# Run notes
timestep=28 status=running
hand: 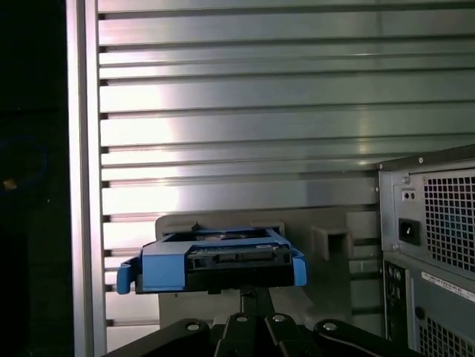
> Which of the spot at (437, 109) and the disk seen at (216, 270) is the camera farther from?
the spot at (437, 109)
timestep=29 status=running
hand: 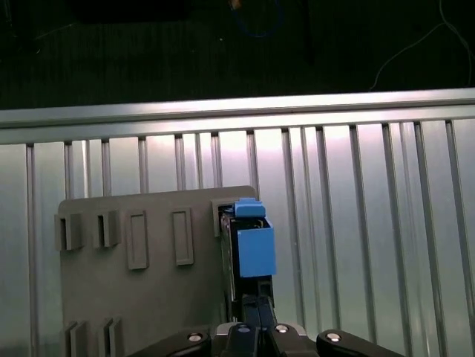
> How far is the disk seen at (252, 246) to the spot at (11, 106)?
1.295 m
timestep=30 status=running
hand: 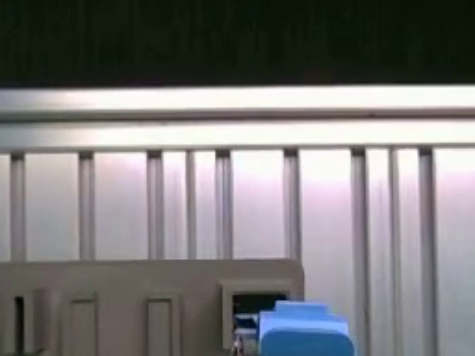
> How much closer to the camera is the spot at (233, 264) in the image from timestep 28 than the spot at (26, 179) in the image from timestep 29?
0.119 m
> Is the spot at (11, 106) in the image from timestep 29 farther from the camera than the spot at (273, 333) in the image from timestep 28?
yes
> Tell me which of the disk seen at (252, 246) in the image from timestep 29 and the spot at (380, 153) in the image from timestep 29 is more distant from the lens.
the spot at (380, 153) in the image from timestep 29
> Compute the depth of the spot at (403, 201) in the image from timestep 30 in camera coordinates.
0.432 m
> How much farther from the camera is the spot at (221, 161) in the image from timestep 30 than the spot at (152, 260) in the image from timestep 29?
0.130 m
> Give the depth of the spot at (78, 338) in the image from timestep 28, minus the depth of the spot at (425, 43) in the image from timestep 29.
-0.893 m
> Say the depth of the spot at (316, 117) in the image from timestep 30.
0.437 m
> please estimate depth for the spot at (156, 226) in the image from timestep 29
0.304 m
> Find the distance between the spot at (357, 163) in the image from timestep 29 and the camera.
0.337 m
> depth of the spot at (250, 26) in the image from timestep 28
0.345 m
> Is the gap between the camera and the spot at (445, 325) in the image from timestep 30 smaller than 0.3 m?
no
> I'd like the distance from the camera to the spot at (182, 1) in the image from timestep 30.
1.276 m
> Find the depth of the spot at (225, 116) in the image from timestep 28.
0.342 m
